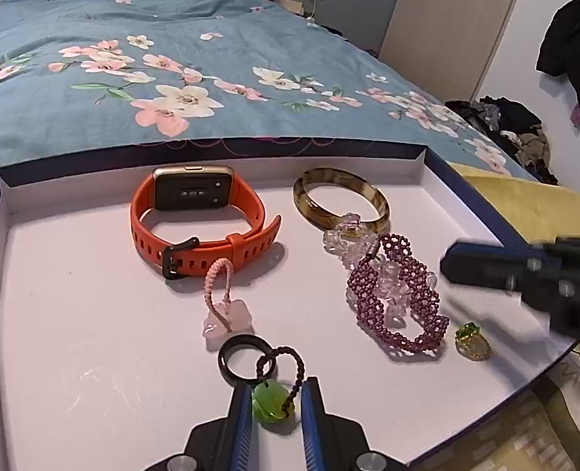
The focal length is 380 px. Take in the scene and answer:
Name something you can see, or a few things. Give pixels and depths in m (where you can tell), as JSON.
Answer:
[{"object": "blue floral duvet", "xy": [124, 75], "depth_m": 0.473}, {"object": "shallow white tray", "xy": [67, 341], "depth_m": 0.128}, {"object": "green stone", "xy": [272, 403], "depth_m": 0.123}, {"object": "orange smartwatch", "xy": [197, 223], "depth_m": 0.197}, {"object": "amber bangle", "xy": [341, 199]}]

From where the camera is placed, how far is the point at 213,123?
441 millimetres

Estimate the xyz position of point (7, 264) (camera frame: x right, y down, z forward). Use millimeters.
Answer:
(-136, 9, 147)

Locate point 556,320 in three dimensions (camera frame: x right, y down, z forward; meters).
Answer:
(0.102, 0.028, 0.117)

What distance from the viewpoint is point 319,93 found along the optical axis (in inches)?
28.61

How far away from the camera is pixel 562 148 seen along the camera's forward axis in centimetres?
137.0

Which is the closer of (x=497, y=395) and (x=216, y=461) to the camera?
(x=216, y=461)

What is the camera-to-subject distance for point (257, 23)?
1181 mm

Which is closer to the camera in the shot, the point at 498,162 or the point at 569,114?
the point at 498,162

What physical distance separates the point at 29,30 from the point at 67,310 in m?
0.90

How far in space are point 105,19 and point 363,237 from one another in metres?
1.06

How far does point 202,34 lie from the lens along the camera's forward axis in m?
0.95

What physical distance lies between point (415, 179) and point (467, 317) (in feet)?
0.45

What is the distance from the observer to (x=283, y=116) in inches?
20.53

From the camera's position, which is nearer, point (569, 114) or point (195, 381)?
point (195, 381)

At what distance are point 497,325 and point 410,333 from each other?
70mm

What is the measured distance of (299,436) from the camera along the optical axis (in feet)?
0.41

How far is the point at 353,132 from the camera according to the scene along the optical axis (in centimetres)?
55.4
